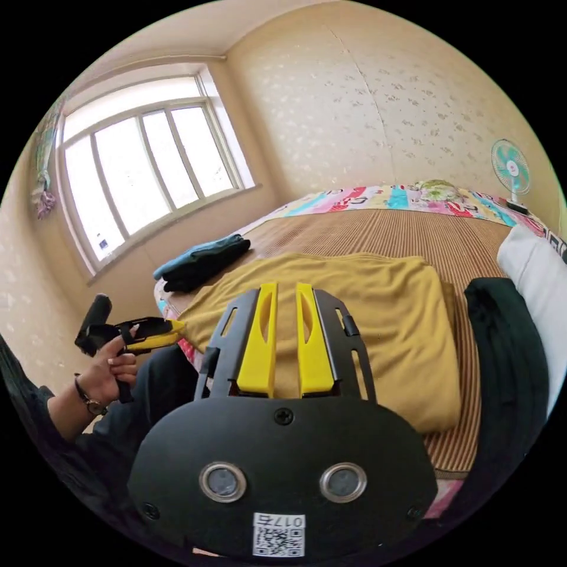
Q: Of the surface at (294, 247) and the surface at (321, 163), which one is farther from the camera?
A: surface at (321, 163)
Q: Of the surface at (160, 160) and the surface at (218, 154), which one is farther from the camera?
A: surface at (218, 154)
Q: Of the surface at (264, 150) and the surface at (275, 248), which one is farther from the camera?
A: surface at (264, 150)
